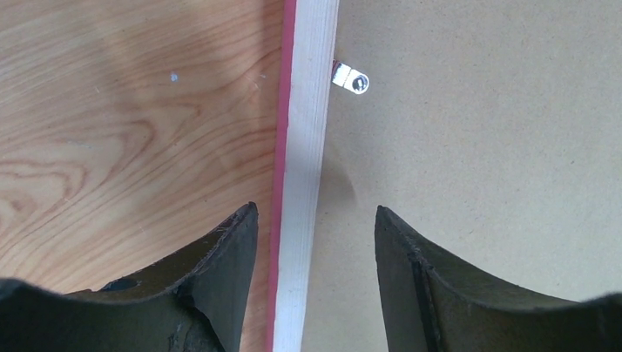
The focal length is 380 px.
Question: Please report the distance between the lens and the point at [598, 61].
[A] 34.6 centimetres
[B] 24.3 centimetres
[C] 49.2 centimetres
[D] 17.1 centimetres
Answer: D

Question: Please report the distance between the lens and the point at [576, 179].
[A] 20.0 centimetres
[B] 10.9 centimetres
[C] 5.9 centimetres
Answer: A

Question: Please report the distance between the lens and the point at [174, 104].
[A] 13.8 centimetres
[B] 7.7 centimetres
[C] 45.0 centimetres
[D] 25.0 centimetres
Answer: A

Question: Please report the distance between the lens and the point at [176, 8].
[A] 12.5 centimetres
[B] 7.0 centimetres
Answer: A

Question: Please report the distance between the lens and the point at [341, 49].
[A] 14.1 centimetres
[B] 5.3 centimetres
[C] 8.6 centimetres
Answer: A

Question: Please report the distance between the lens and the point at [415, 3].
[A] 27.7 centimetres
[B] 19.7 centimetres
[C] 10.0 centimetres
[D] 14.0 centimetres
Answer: D

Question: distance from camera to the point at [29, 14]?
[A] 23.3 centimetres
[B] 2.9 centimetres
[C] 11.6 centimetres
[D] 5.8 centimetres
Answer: C

